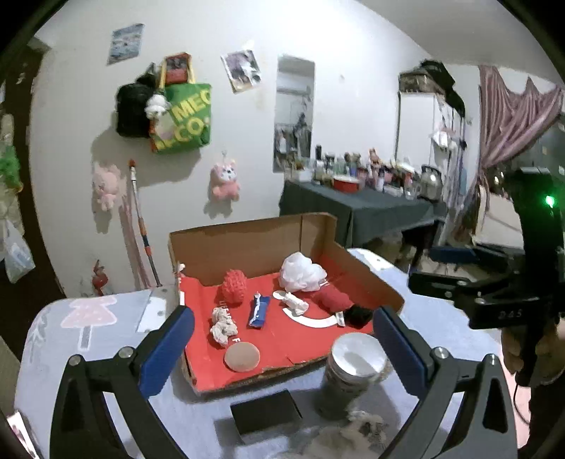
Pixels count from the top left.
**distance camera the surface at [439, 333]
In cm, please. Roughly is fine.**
32 cm

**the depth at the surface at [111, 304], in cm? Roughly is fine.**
35 cm

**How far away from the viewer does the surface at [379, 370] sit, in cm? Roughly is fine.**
16 cm

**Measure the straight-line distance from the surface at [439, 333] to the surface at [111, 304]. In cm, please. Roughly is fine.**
69 cm

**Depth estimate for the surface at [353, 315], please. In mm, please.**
357 mm

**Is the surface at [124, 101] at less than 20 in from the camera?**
no

